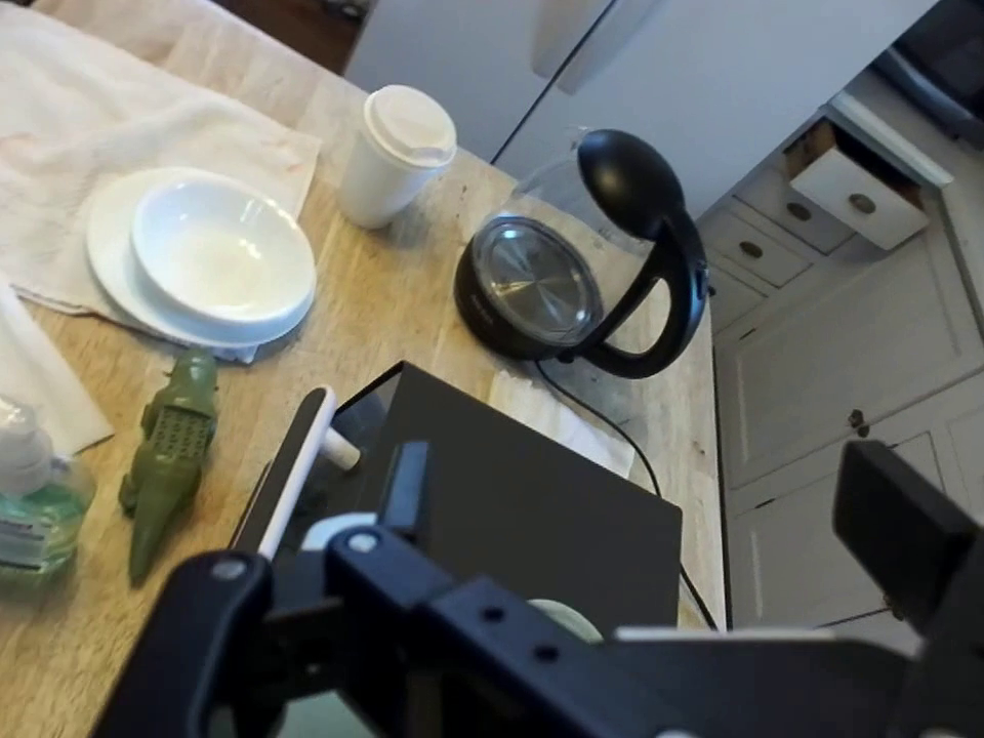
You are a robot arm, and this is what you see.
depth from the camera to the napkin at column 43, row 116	60 cm
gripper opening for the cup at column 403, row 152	8 cm
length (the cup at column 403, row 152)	13 cm
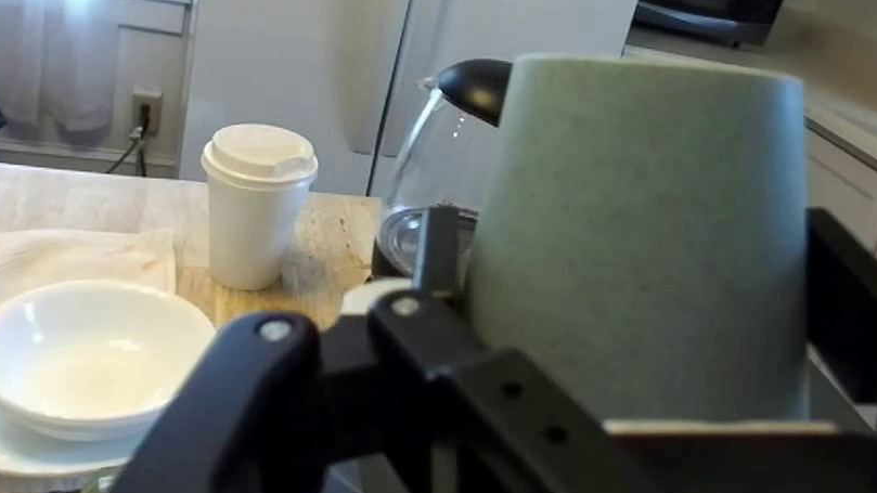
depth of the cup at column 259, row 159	62 cm
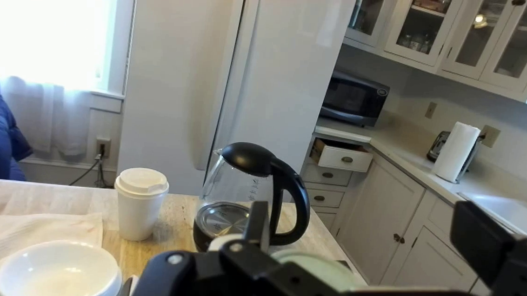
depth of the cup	61 cm
